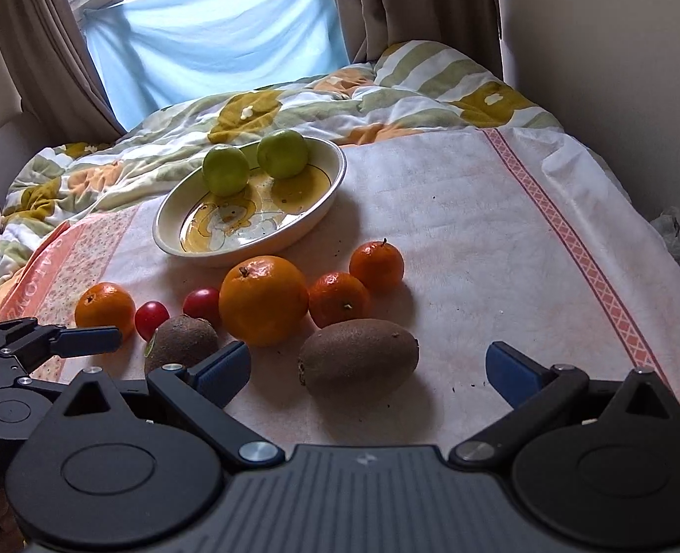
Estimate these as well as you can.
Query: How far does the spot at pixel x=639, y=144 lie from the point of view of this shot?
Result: 61.2 cm from the camera.
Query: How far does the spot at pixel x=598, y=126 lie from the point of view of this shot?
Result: 75.9 cm from the camera.
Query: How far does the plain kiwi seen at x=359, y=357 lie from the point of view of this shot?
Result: 18.9 cm from the camera.
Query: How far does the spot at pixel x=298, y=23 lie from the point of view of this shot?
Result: 128.0 cm from the camera.
